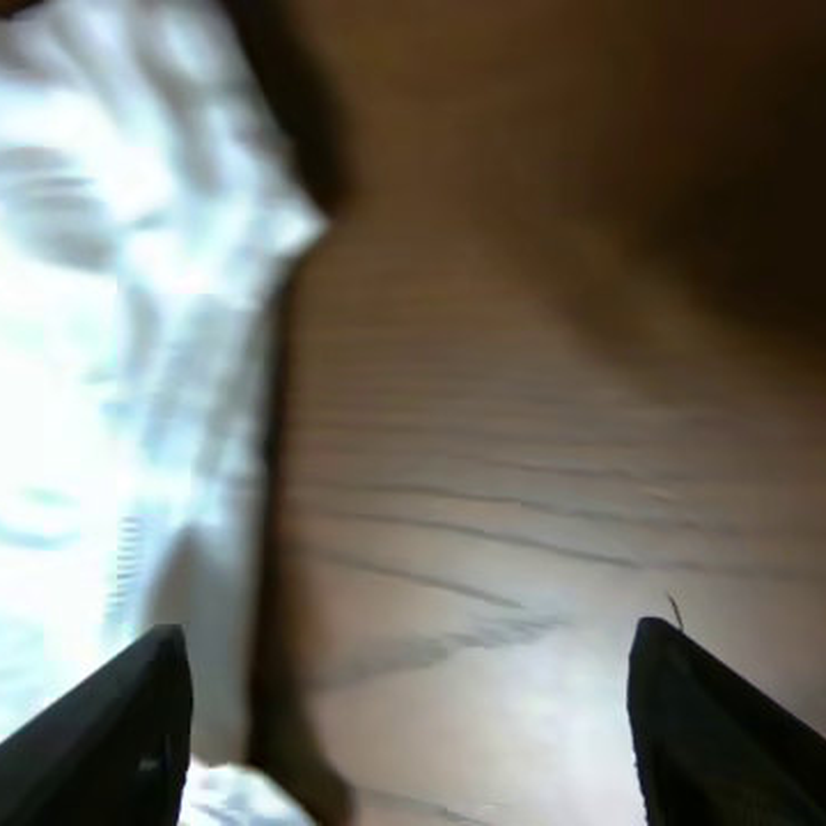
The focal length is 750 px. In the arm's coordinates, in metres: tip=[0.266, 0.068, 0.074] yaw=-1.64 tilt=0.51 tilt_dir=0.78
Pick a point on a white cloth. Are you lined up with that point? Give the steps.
White cloth: pixel (21, 221)
Spot straight below the gripper: (548, 526)
Gap right in the image ~ -0.134 m
Gap up in the image ~ 0.073 m
Image right, in the arm's axes = (cos(yaw), sin(yaw)) = (cos(-1.64), sin(-1.64)) = (-0.069, -0.998)
Image up, in the arm's axes = (-sin(yaw), cos(yaw)) = (0.998, -0.069)
Move = gap right * image right + gap up * image up = -0.134 * (-0.069, -0.998) + 0.073 * (0.998, -0.069) = (0.082, 0.129) m
Target = tip + move = (0.266, 0.068) + (0.082, 0.129) = (0.348, 0.197) m
Length of the move = sqrt(0.082**2 + 0.129**2) = 0.153 m
Lined up (within 0.02 m)? 0.153 >= 0.02, so no
